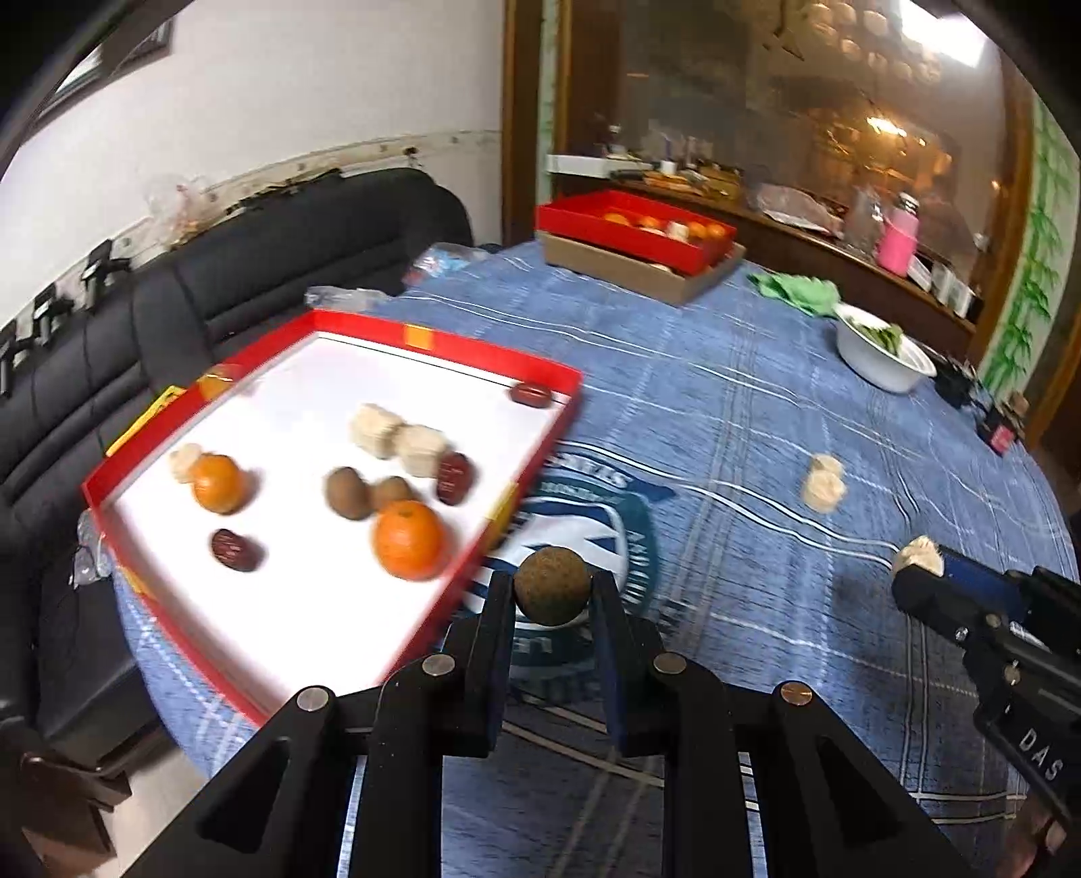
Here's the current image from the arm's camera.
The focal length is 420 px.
I'd like the distance from the camera to the green cloth @ x=798, y=291. Report lengths in inches.
Answer: 19.1 in.
What would you say the width of the round brown fruit @ x=552, y=586 is? Report lengths in inches.
Answer: 0.8 in.
Which of the round brown fruit @ x=552, y=586 and the cardboard box @ x=636, y=237 is the camera farther from?
Answer: The cardboard box.
Depth estimate for the red tray @ x=419, y=345, please. Report lengths in inches.
Answer: 12.0 in.
